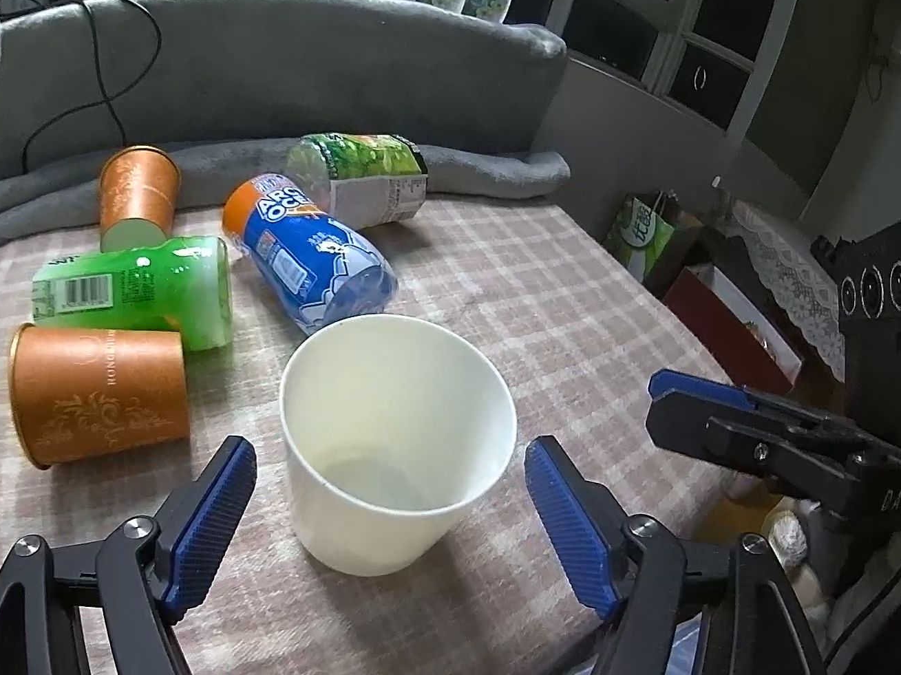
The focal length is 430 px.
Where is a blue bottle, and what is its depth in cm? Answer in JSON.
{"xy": [310, 256], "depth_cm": 22.7}
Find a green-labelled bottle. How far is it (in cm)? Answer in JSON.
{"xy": [365, 174], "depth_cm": 29.5}
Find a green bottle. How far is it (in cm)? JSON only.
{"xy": [138, 291], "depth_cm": 19.0}
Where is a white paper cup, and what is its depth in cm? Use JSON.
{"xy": [391, 443], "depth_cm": 18.5}
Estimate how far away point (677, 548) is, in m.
0.061
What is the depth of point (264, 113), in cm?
34.9
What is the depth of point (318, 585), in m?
0.160
